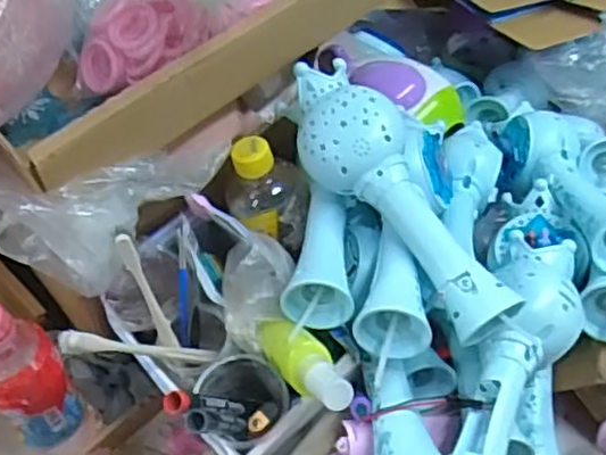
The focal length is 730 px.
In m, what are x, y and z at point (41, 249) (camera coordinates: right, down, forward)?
(-0.180, 0.015, 0.500)

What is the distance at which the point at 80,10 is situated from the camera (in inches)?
21.63

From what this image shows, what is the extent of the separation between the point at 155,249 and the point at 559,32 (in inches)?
19.83

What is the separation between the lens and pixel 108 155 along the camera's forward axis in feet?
1.584

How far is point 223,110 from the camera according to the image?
1.851ft

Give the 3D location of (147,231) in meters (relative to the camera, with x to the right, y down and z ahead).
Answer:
(-0.121, 0.003, 0.569)

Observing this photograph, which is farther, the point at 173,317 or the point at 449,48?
the point at 449,48

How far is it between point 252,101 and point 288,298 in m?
0.194

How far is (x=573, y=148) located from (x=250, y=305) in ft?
1.076

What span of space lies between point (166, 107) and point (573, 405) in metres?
0.431

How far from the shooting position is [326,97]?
1.777ft

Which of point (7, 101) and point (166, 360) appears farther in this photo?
point (166, 360)

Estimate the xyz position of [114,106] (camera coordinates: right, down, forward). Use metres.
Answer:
(-0.120, -0.077, 0.463)

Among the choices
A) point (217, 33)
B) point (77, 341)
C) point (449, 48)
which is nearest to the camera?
point (77, 341)

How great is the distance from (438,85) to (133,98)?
0.322 metres

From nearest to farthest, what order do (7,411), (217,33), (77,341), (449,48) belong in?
(77,341) < (217,33) < (7,411) < (449,48)

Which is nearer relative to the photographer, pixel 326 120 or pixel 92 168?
pixel 92 168

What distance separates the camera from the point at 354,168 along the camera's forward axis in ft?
1.719

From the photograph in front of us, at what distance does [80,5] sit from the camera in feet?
1.795

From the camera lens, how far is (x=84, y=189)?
47.6cm

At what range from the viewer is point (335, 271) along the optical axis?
51.9 centimetres

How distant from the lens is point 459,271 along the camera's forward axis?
49.1 cm

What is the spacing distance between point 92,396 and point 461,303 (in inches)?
13.58
